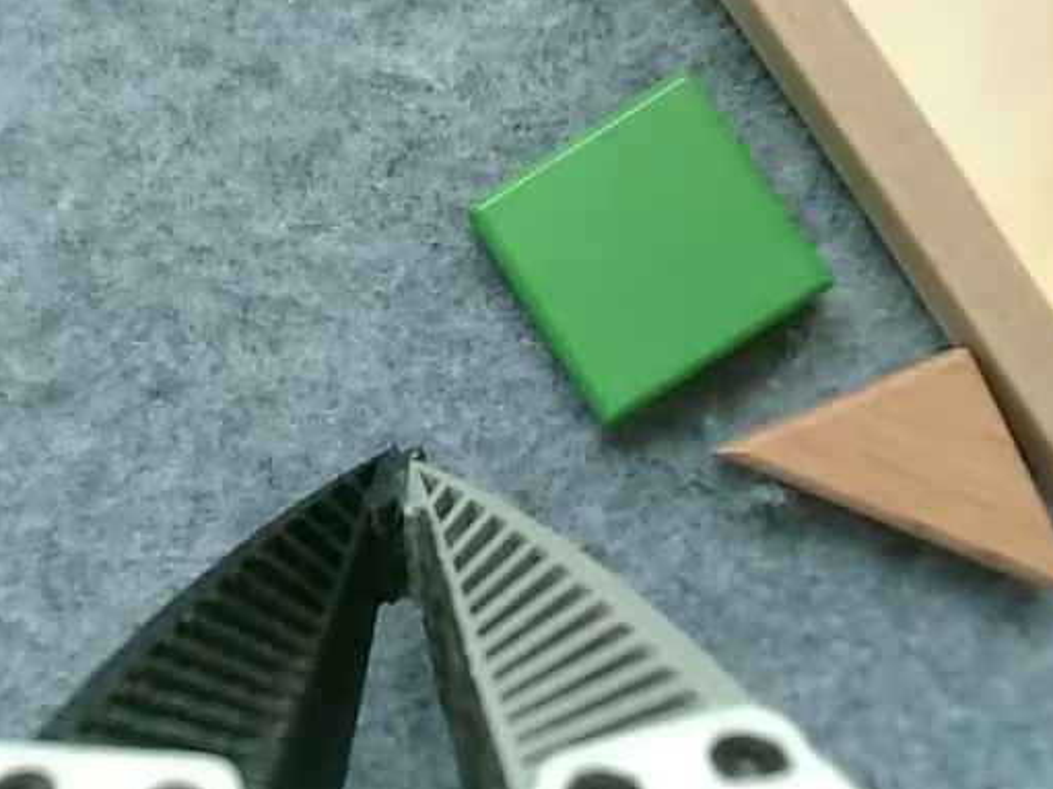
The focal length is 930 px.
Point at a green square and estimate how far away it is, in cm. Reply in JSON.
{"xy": [648, 242], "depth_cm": 12.2}
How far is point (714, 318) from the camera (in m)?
0.121
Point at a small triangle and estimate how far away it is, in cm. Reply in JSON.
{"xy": [918, 464], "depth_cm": 11.7}
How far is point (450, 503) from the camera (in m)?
0.118
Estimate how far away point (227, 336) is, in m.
0.137
